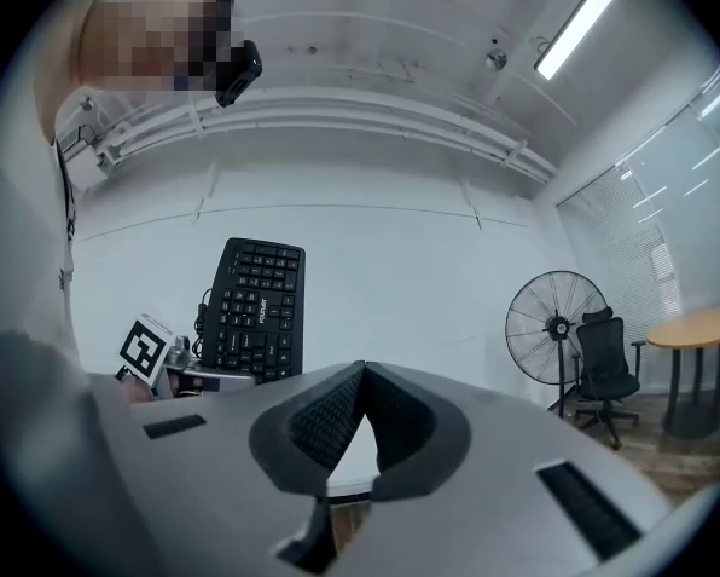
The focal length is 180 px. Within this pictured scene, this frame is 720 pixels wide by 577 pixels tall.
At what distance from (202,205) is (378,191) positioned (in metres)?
1.313

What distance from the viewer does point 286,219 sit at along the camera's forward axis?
109.1cm

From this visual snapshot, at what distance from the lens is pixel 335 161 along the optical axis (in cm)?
126.3

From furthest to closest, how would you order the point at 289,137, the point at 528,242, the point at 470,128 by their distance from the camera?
the point at 528,242
the point at 289,137
the point at 470,128

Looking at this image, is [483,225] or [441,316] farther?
[483,225]

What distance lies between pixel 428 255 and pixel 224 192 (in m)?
1.548

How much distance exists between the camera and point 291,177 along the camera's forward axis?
45.96 inches

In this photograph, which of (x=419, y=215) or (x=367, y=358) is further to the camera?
(x=419, y=215)

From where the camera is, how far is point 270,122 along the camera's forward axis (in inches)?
36.20

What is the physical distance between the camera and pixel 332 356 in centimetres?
99.0

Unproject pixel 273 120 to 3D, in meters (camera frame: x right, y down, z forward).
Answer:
(-0.617, -1.165, 0.920)

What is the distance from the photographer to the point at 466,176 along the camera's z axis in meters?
1.510

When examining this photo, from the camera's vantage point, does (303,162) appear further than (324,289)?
Yes

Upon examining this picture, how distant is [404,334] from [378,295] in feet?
0.931

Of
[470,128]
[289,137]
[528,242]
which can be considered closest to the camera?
[470,128]

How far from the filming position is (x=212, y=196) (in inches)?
40.45

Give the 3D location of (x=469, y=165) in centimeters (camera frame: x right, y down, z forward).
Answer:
(120.0, -134.6, 156.8)

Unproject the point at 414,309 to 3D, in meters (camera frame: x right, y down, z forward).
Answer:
(0.347, 0.132, 1.124)

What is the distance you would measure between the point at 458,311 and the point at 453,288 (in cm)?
16.5

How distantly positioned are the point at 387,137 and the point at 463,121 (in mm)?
747

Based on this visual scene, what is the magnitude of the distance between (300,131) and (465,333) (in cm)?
216.2

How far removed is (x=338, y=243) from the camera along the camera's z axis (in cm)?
112.1

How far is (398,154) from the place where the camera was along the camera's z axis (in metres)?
1.402
